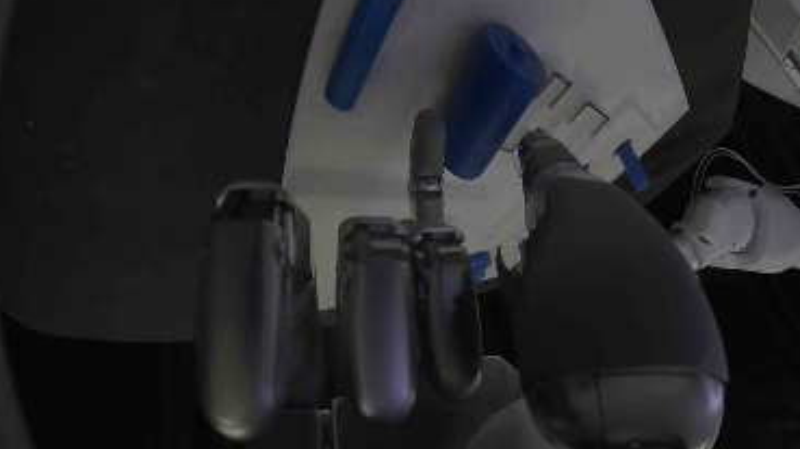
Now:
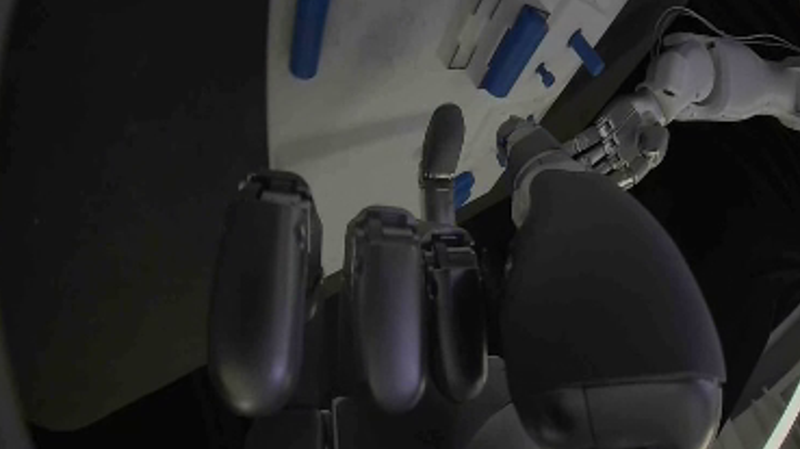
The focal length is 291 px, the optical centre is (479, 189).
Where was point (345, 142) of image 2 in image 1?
[370, 189]
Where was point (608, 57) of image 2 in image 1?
[651, 173]
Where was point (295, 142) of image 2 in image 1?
[317, 171]
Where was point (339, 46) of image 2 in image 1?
[386, 87]
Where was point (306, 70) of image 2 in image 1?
[343, 100]
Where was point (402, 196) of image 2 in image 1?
hidden
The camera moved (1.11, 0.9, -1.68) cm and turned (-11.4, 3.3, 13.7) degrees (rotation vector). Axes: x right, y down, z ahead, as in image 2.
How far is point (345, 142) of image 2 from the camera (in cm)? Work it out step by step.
Same point in image 1: (370, 189)
Lens distortion: too large to triangulate
Depth ≈ 18.0 cm
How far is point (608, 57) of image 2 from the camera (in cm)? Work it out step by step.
Same point in image 1: (651, 173)
Lens distortion: too large to triangulate
Depth ≈ 42.9 cm
